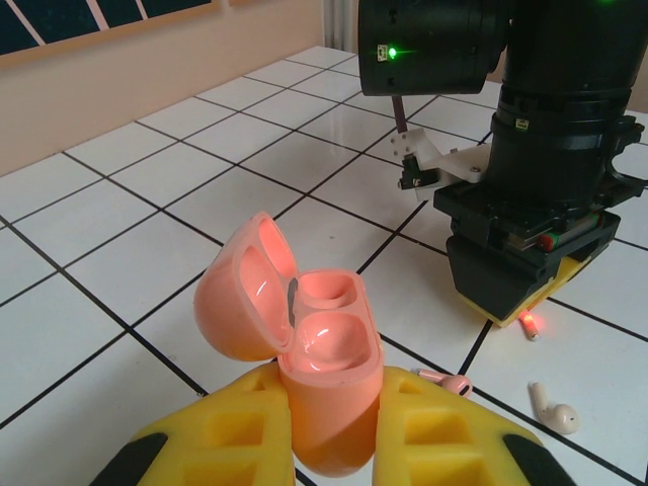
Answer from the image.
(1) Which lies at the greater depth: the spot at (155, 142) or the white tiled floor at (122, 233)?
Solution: It's the spot at (155, 142).
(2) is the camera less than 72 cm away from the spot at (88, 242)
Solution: yes
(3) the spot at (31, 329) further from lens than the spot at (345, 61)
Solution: no
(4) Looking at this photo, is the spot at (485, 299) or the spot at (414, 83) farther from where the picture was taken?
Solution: The spot at (485, 299) is the more distant one.
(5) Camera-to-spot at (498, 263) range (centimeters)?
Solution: I'd estimate 22.9 cm.
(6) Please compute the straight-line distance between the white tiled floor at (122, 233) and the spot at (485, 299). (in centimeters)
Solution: That's roughly 30.8 cm.
